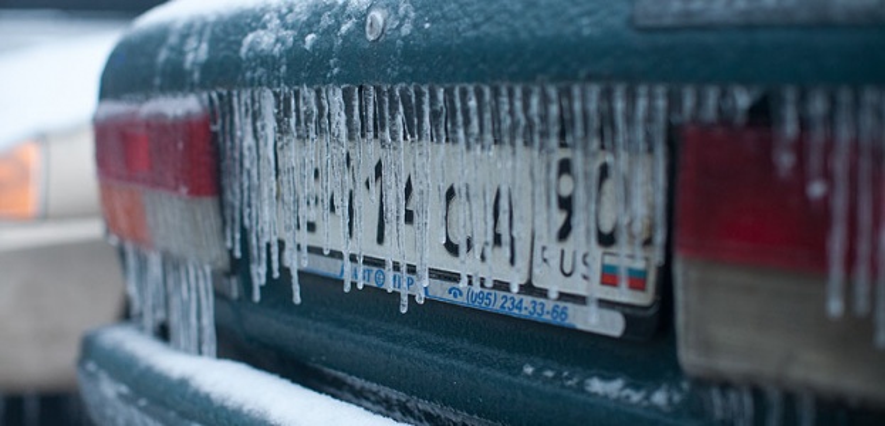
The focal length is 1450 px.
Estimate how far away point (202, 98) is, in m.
1.467
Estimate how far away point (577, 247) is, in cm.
112.7
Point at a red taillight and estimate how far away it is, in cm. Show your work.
Pixel: (161, 176)
Edge pixels: (132, 104), (192, 257)
Size in the image = √((192 − 132)² + (257 − 104)²) = 164 px
Physical size ≈ 17.5 cm
Distance from the camera = focal length × physical size ÷ size in the image = 1450 × 17.5 ÷ 164 = 154.7 cm
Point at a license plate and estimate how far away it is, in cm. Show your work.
Pixel: (503, 226)
Edge pixels: (281, 212), (651, 252)
Size in the image = √((651 − 281)² + (252 − 212)²) = 372 px
Physical size ≈ 30.0 cm
Distance from the camera = focal length × physical size ÷ size in the image = 1450 × 30.0 ÷ 372 = 116.9 cm
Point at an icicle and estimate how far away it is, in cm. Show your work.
Pixel: (593, 193)
Edge pixels: (590, 85), (593, 321)
Size in the image = √((593 − 590)² + (321 − 85)²) = 236 px
Physical size ≈ 17.7 cm
Distance from the camera = focal length × physical size ÷ size in the image = 1450 × 17.7 ÷ 236 = 108.8 cm
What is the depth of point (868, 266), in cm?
95.2
